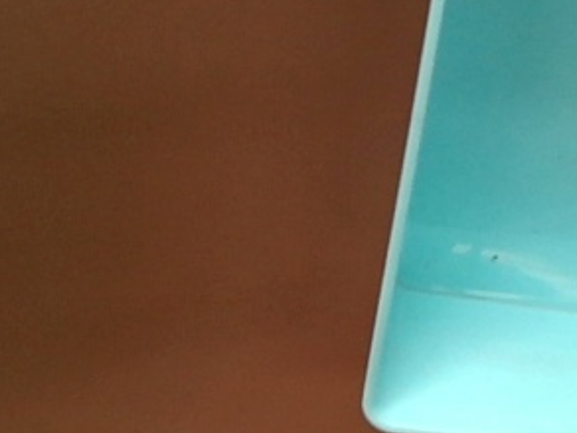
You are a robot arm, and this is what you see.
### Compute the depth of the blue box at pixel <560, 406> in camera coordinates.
approximately 32.5 cm

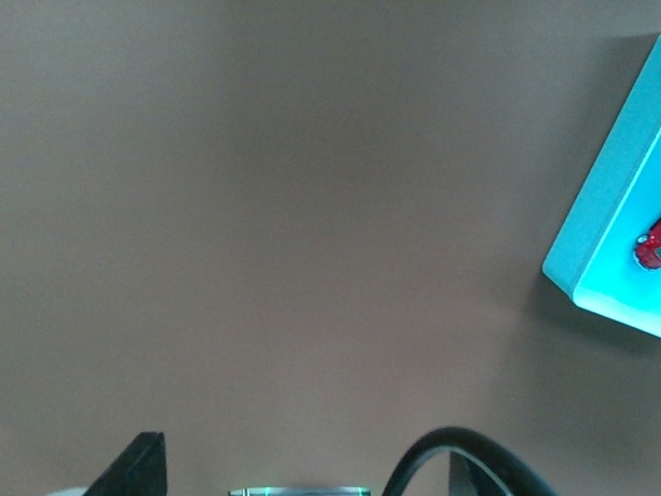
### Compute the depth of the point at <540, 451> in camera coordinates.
approximately 63.7 cm

